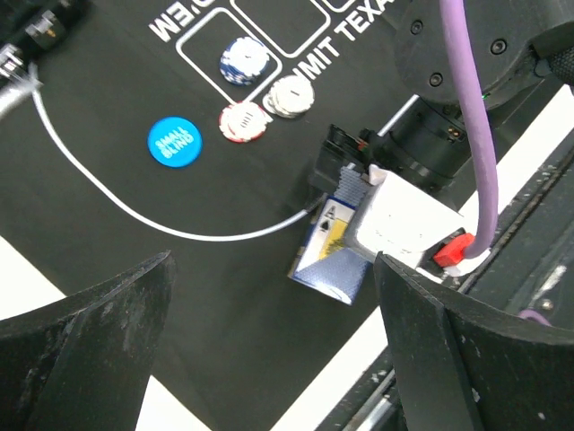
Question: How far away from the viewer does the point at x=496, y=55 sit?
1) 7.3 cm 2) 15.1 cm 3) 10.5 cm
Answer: 2)

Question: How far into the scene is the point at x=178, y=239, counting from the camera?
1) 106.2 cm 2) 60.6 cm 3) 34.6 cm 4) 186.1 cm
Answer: 3)

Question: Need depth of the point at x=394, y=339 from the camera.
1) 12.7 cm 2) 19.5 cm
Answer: 1)

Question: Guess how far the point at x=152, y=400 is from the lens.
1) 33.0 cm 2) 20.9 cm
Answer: 1)

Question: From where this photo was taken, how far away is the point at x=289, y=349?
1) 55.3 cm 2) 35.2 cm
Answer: 2)

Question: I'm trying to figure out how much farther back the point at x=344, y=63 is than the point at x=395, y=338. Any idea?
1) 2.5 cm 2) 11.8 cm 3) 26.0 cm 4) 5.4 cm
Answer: 3)

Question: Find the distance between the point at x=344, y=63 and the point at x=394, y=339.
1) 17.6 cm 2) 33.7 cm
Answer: 2)

